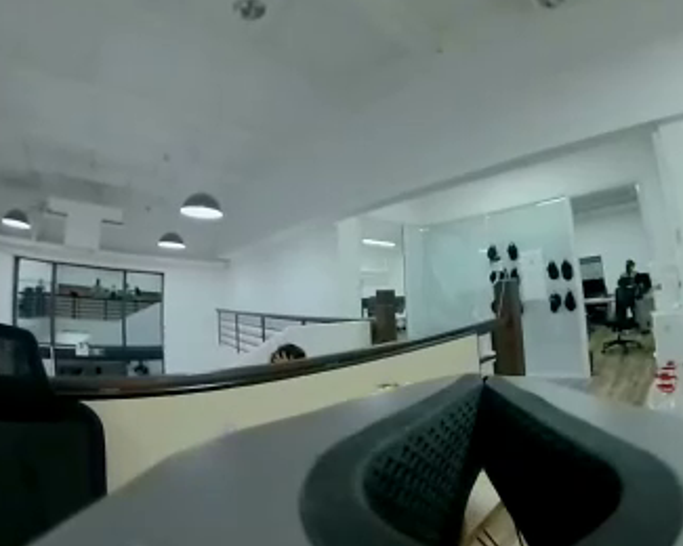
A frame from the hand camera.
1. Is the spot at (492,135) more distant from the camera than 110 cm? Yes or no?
yes
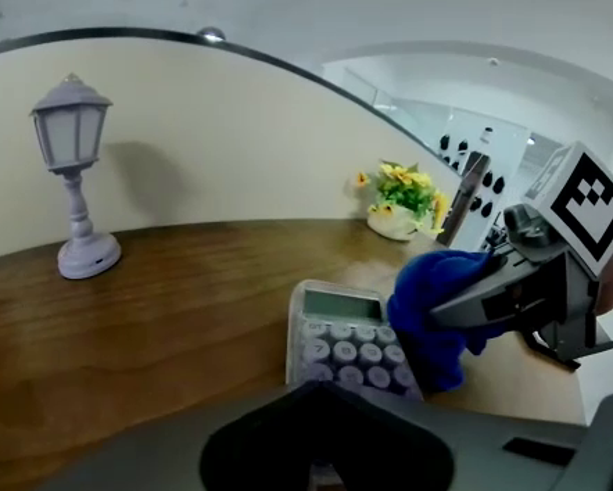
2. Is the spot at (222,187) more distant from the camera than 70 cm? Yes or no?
no
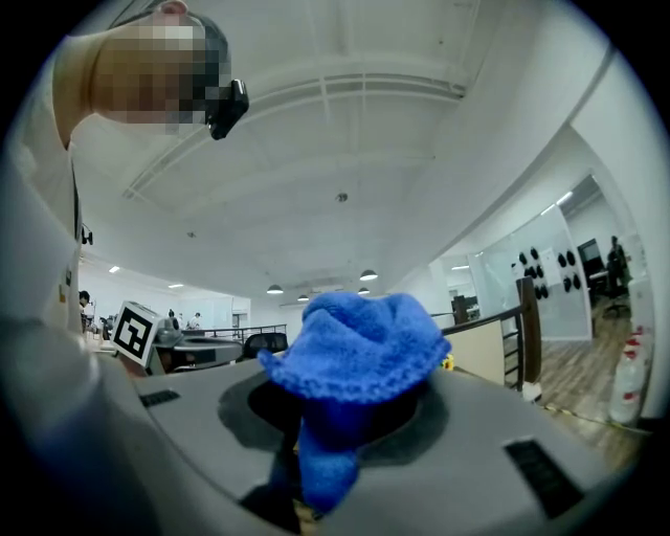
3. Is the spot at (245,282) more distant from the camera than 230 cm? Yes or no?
yes
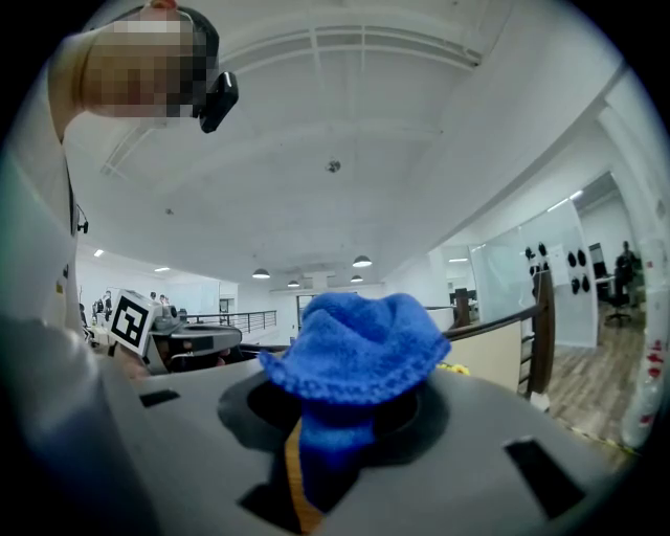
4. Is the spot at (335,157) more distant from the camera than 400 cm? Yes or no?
no
